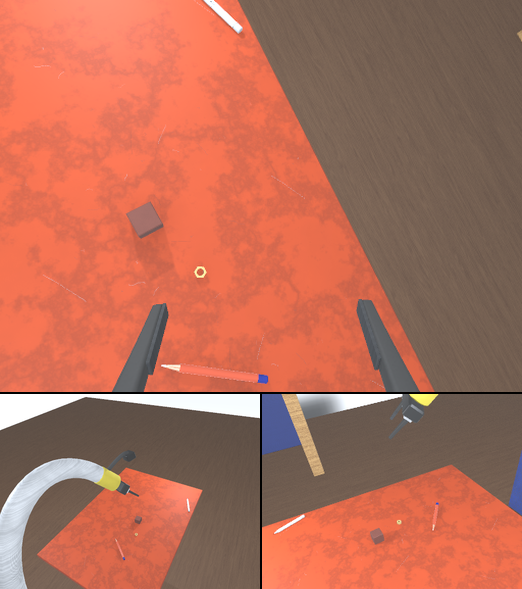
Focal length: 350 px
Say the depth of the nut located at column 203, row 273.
The distance from the camera to the nut located at column 203, row 273 comes out to 425 millimetres.

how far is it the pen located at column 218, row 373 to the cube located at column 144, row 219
The 3D distance between the pen located at column 218, row 373 and the cube located at column 144, row 219 comes to 193 millimetres.

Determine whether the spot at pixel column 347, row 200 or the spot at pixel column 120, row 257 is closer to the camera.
Of the spot at pixel column 347, row 200 and the spot at pixel column 120, row 257, nearest the camera position is the spot at pixel column 120, row 257.

